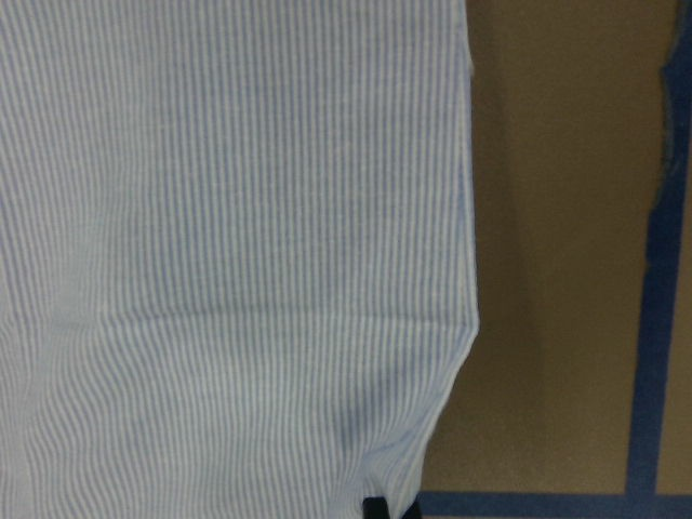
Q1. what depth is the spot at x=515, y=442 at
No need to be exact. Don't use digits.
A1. one hundred sixty-seven millimetres

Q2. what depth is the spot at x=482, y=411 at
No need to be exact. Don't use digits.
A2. one hundred sixty-six millimetres

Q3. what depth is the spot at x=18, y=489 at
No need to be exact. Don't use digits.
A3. one hundred seventy-six millimetres

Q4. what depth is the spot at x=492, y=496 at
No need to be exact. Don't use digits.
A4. one hundred seventy-two millimetres

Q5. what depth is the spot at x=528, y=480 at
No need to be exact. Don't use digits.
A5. one hundred sixty-nine millimetres

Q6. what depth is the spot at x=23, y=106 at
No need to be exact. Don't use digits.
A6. one hundred fifty-four millimetres

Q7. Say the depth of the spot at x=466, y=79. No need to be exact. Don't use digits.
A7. one hundred forty-four millimetres

